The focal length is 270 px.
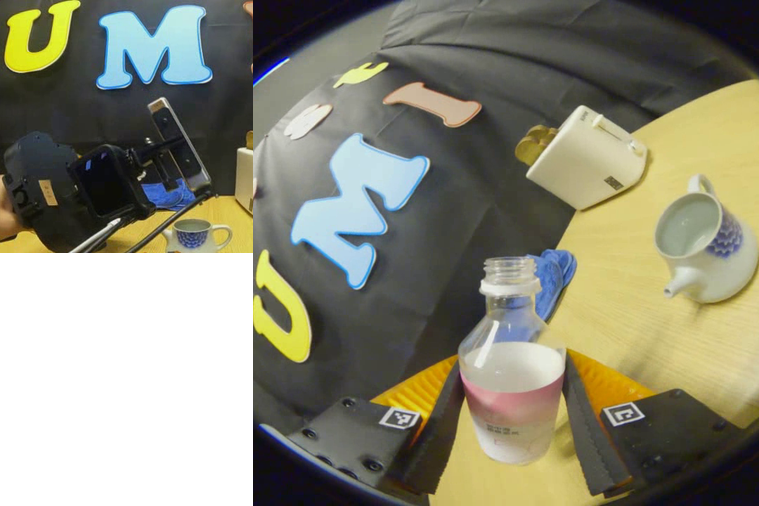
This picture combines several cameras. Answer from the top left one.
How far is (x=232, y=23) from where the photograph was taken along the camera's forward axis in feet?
2.39

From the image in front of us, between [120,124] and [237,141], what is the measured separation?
35.8cm

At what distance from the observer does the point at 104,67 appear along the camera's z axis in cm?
80.2

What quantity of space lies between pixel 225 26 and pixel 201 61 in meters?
0.17

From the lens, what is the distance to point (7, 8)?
88.8 centimetres

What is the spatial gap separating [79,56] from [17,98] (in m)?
0.28

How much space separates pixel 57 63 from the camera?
0.84 metres

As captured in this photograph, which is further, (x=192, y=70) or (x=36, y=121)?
(x=36, y=121)

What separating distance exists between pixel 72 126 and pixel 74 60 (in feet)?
0.81

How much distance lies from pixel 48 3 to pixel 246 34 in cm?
73.9

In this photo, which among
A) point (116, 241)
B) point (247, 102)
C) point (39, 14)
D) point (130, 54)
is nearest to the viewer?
point (116, 241)

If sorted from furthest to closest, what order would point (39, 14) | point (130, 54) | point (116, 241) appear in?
point (39, 14) → point (130, 54) → point (116, 241)

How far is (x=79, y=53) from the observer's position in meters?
0.82

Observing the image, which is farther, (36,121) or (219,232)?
(36,121)

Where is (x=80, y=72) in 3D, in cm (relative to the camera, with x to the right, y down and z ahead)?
(-15.1, -19.9, 81.8)

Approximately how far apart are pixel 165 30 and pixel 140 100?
10.71 inches

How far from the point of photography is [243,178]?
23.22 inches

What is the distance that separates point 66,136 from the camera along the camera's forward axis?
2.707ft

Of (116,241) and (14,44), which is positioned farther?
(14,44)

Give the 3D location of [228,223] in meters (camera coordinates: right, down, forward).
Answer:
(0.215, 0.236, 0.487)

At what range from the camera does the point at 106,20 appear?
82.0 cm

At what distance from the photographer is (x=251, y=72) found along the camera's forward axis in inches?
27.96

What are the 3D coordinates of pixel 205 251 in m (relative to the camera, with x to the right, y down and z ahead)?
(0.109, 0.202, 0.315)
